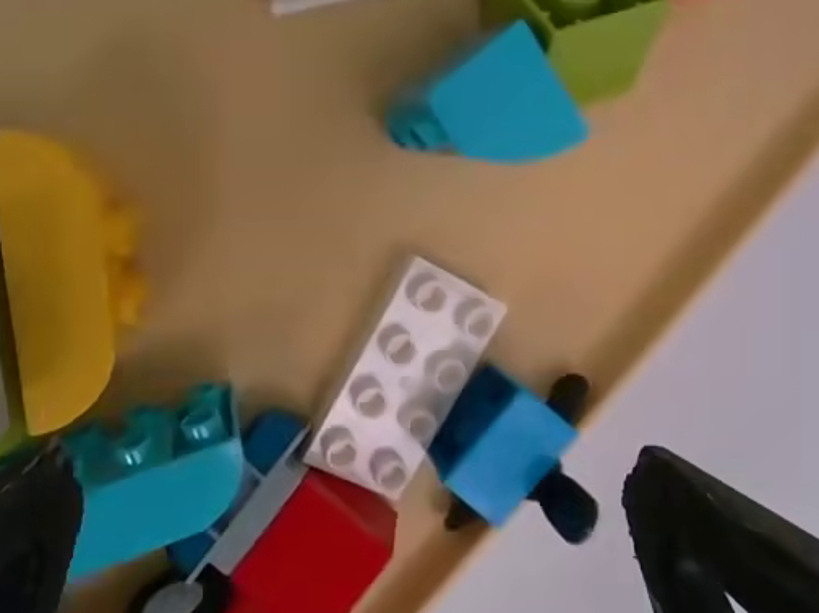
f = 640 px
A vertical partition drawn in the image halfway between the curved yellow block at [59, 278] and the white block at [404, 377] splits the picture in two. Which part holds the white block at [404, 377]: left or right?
right
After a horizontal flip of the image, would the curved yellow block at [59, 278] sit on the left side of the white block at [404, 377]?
no
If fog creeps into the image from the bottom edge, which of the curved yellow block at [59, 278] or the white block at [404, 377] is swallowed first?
the white block
